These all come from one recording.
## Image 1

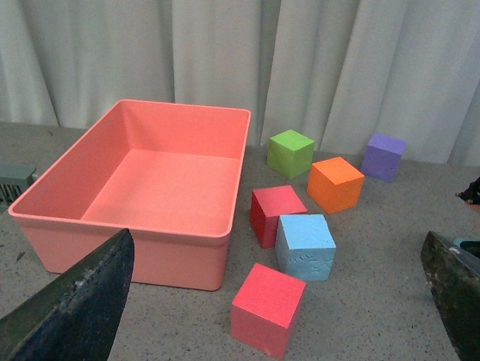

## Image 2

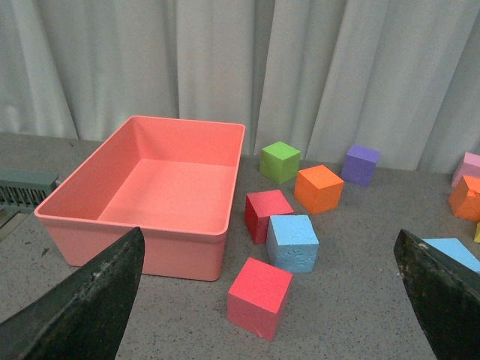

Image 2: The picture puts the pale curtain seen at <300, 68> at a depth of 60.7 centimeters.
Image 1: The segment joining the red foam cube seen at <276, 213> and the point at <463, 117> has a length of 44.6 centimeters.
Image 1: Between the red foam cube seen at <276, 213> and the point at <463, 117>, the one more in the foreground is the red foam cube seen at <276, 213>.
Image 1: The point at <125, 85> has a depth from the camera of 67.5 centimeters.
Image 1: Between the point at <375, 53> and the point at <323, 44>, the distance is 9.1 centimeters.
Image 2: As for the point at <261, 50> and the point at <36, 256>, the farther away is the point at <261, 50>.
